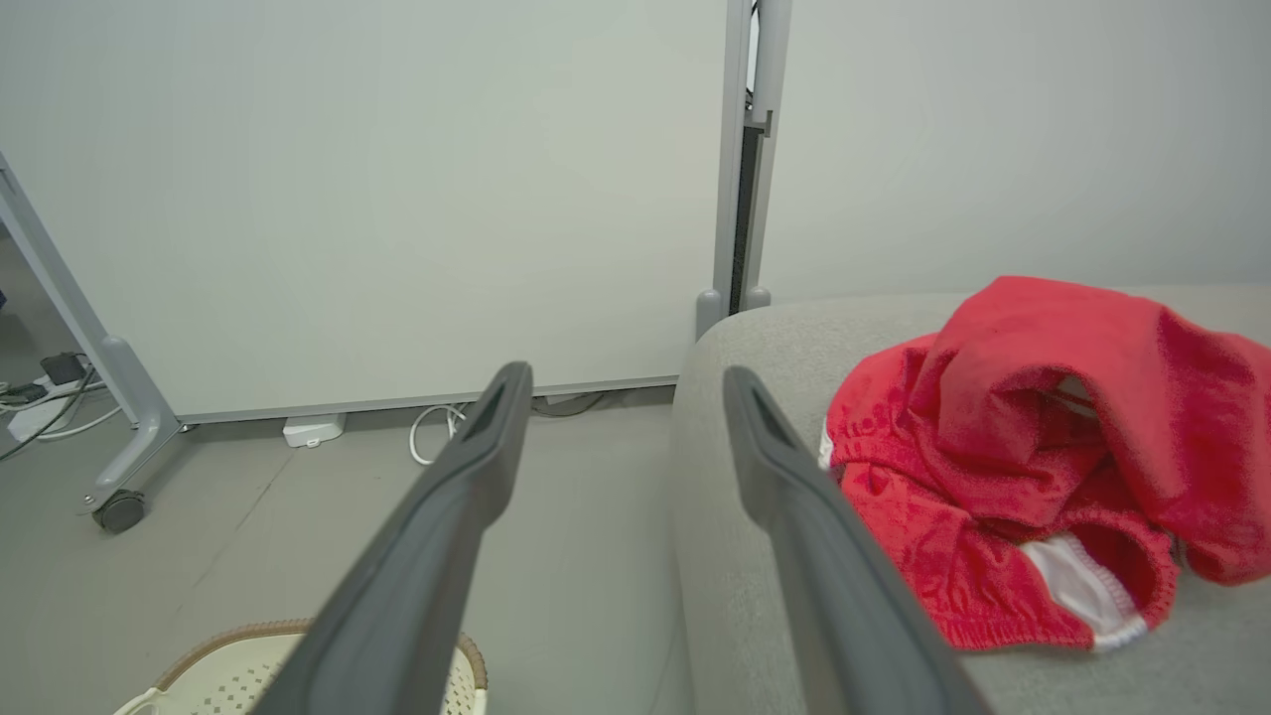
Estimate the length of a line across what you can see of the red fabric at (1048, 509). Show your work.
Real span ≈ 15.8 cm
Opposite edges: (1048, 281), (1048, 642)
Span in pixels = 642 - 281 = 361 px
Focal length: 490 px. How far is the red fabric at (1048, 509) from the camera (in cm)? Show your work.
Distance = focal length · real span / span in pixels = 490 · 15.8 / 361 = 21.4 cm
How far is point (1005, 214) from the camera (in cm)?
71.8
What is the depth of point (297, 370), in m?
0.783
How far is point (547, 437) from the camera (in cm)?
84.4
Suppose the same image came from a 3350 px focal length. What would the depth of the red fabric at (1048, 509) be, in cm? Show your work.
Distance = focal length · real span / span in pixels = 3350 · 15.8 / 361 = 146.6 cm
